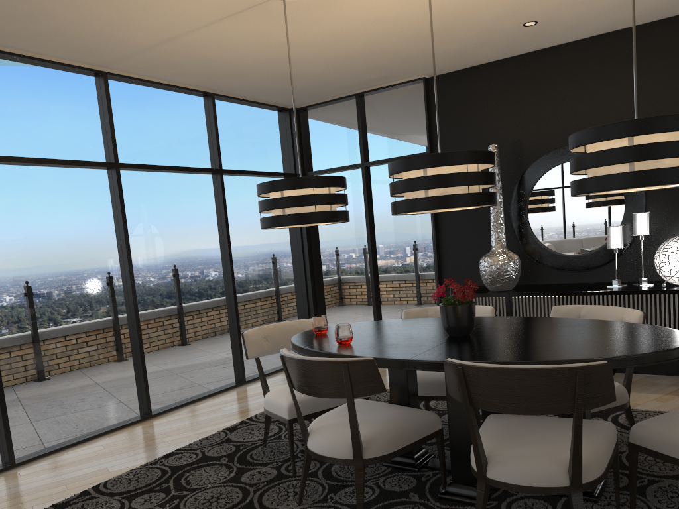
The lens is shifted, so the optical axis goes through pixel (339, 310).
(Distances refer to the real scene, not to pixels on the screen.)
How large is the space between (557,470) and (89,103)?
4089mm

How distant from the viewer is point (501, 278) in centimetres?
483

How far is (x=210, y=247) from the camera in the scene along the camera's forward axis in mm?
5380

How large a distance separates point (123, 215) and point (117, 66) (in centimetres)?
110

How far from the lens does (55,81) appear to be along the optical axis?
4181 mm

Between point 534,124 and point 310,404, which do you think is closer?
point 310,404

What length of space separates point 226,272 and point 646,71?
3.88 meters

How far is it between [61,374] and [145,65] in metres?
2.38

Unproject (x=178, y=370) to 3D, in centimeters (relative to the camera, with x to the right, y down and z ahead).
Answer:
(-140, 52, 507)

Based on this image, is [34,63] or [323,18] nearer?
[323,18]

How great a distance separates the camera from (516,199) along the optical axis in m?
5.15

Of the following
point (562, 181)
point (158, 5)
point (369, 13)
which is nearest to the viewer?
point (158, 5)

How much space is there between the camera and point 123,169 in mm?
4637

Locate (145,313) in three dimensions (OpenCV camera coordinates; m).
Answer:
(-1.59, 0.03, 4.80)

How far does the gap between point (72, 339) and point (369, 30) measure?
3.06 m

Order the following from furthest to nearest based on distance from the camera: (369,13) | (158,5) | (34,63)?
(34,63), (369,13), (158,5)

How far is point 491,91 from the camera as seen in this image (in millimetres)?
5158

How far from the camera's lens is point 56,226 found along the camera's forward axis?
4189 mm

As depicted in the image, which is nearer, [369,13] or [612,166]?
[612,166]

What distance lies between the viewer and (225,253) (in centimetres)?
552

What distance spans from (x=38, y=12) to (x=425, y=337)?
112 inches

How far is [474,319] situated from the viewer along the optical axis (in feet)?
9.86

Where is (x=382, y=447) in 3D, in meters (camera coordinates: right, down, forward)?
(0.20, 0.62, 2.68)
